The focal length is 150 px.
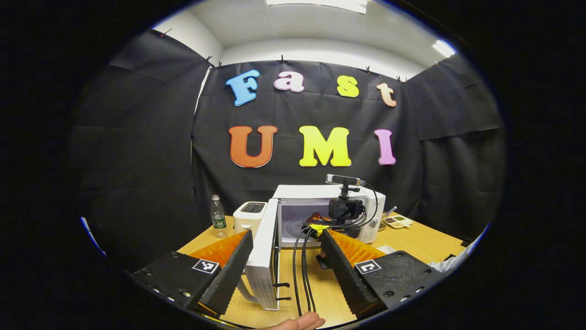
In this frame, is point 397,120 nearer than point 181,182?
No

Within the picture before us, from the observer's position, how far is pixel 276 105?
0.899 metres

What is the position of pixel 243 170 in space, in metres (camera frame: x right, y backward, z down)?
(-0.291, -0.851, 0.026)

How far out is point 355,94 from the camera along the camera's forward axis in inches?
36.33

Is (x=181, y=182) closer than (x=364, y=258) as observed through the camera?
No

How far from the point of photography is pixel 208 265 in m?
0.062

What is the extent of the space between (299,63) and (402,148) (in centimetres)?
113.0

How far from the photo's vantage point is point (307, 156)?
898 mm

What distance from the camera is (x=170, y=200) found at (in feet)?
2.016

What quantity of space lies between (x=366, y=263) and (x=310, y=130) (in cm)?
90.8

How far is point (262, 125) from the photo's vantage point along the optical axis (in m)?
0.884

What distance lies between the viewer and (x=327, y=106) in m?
0.917

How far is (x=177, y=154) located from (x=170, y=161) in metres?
0.064

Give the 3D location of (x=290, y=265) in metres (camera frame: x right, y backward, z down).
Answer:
(-0.004, -0.374, 0.360)

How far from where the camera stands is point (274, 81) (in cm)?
89.6

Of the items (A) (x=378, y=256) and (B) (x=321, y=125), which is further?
(B) (x=321, y=125)

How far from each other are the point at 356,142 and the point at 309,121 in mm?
355
